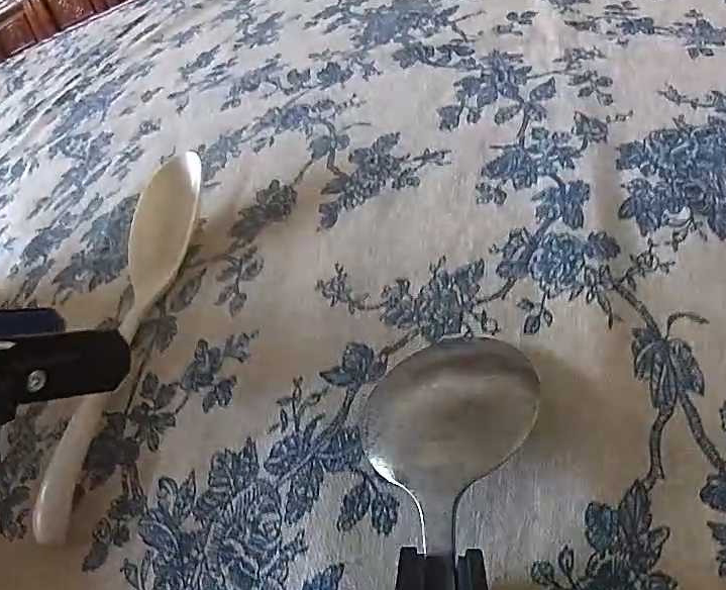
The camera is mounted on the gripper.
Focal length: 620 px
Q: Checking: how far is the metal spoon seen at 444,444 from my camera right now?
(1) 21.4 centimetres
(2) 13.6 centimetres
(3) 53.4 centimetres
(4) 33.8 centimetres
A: 2
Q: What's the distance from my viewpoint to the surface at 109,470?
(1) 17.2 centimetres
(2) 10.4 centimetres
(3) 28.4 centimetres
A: 1
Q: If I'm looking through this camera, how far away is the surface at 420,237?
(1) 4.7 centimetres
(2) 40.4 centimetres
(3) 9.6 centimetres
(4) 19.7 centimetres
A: 4
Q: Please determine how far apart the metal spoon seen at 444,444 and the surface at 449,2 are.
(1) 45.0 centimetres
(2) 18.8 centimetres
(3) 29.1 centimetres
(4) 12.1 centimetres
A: 3
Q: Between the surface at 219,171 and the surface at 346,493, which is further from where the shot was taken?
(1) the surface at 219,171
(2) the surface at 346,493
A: 1
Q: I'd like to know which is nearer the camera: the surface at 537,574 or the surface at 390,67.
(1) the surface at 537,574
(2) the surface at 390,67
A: 1
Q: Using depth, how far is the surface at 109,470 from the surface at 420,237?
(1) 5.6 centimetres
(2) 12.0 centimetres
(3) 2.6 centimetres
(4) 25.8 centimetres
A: 2
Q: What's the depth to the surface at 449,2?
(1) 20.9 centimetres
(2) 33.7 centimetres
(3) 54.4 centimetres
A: 2
